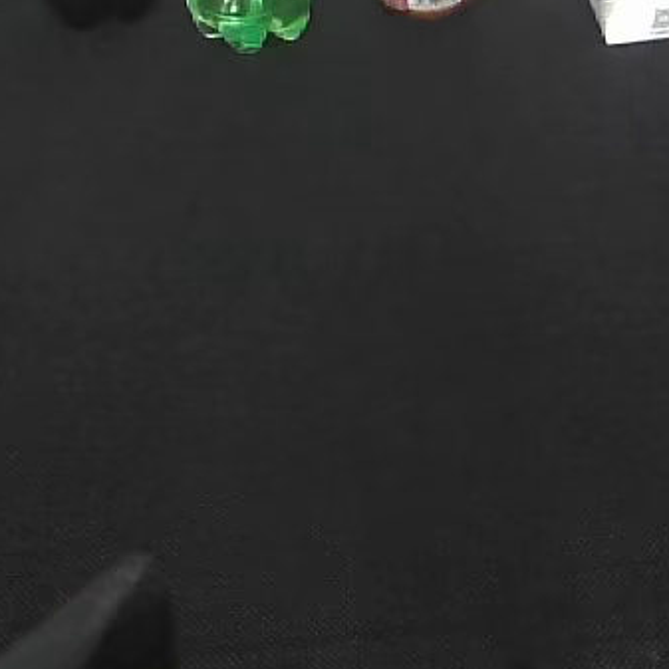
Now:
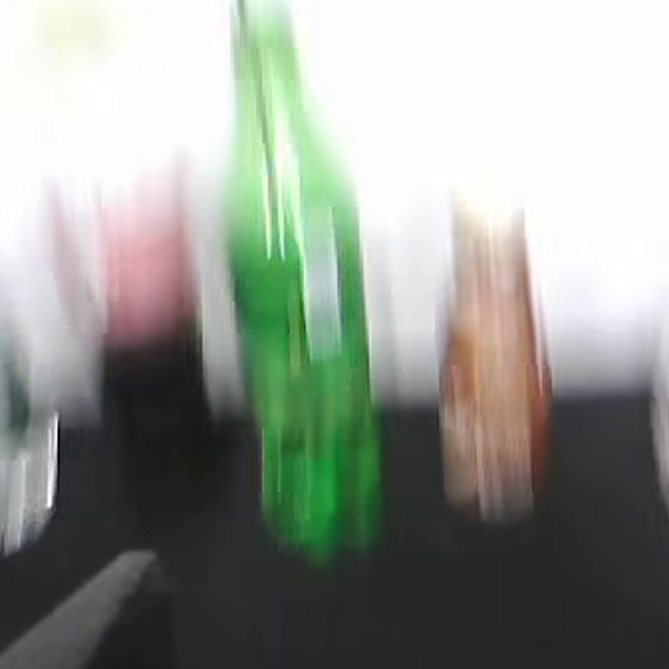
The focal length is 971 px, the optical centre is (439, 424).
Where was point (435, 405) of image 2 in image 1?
out of view
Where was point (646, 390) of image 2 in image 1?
out of view
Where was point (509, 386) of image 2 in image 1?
out of view
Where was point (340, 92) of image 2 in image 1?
out of view
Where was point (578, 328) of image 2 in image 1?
out of view
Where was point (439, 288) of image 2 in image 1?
out of view
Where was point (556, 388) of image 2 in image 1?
out of view
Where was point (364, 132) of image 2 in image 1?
out of view
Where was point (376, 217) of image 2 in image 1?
out of view
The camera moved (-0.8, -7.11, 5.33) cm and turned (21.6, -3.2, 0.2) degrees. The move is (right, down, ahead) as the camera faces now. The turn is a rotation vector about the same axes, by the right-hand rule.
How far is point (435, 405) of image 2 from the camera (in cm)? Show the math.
Same point in image 1: out of view, so can't triangulate
Depth by eye ≈ 67.8 cm
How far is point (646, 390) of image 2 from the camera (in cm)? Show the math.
Same point in image 1: out of view, so can't triangulate
Depth by eye ≈ 67.2 cm
